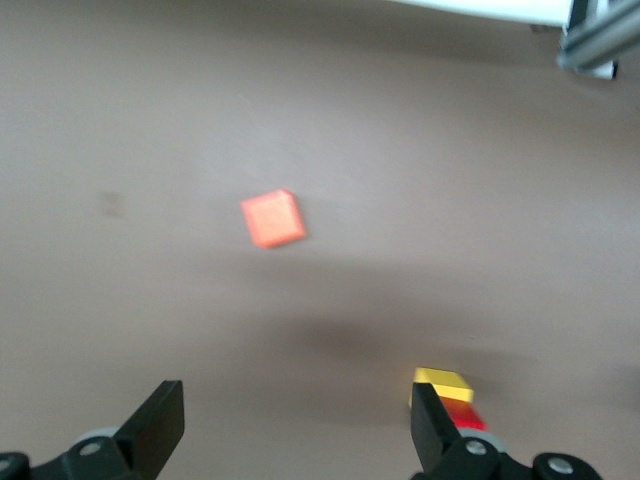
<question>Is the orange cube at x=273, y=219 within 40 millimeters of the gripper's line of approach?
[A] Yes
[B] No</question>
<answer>[B]</answer>
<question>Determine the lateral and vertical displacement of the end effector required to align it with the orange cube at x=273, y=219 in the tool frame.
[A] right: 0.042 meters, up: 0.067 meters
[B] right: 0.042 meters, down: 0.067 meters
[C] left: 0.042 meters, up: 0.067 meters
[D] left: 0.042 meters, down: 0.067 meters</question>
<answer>[C]</answer>
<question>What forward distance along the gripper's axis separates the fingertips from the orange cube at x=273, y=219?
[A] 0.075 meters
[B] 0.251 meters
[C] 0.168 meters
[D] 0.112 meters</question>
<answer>[B]</answer>
